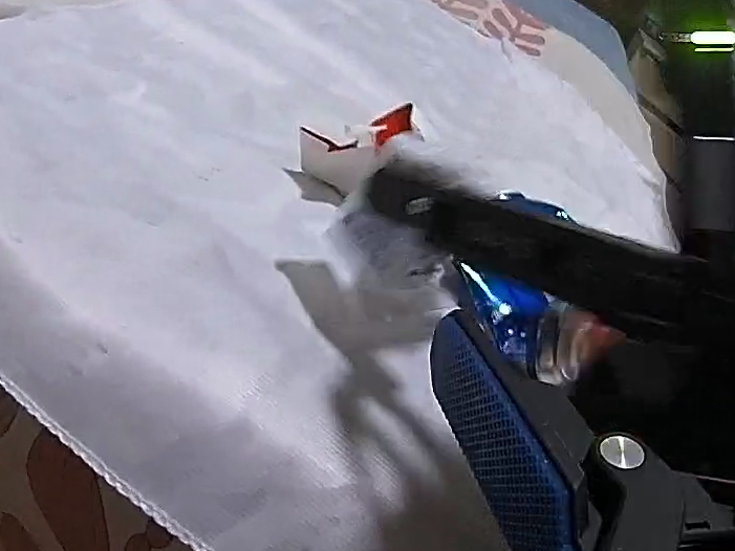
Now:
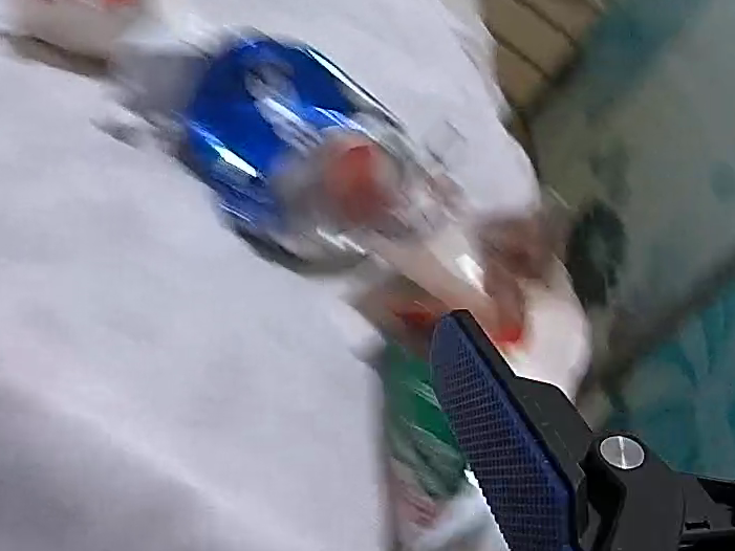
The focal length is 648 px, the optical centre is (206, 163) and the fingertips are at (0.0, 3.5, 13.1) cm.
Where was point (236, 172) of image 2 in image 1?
[494, 307]
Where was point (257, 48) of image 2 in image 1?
[511, 204]
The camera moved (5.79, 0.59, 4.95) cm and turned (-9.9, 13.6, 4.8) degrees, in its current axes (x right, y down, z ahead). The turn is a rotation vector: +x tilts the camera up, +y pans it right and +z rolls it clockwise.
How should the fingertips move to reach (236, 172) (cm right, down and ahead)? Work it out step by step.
Match in image 1: (494, 307)
Lens distortion: too large to triangulate
Estimated depth ≈ 25.7 cm
Right of the camera = (x - centre x) × depth / focal length = (236 - 206) × 25.7 / 648 = 1.2 cm
Down from the camera = (y - centre y) × depth / focal length = (172 - 163) × 25.7 / 648 = 0.4 cm
Offset = (right, down, depth) - fingertips = (1.2, 0.4, 25.7) - (0.0, 3.5, 13.1) = (1.2, -3.1, 12.6) cm
Between the fingers? no
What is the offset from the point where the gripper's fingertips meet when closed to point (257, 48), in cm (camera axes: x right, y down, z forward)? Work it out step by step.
Match in image 1: (511, 204)
Lens distortion: too large to triangulate
Estimated depth ≈ 28.4 cm
Right of the camera = (x - centre x) × depth / focal length = (257 - 206) × 28.4 / 648 = 2.2 cm
Down from the camera = (y - centre y) × depth / focal length = (48 - 163) × 28.4 / 648 = -5.0 cm
Offset = (right, down, depth) - fingertips = (2.2, -5.0, 28.4) - (0.0, 3.5, 13.1) = (2.2, -8.5, 15.3) cm
Between the fingers? no
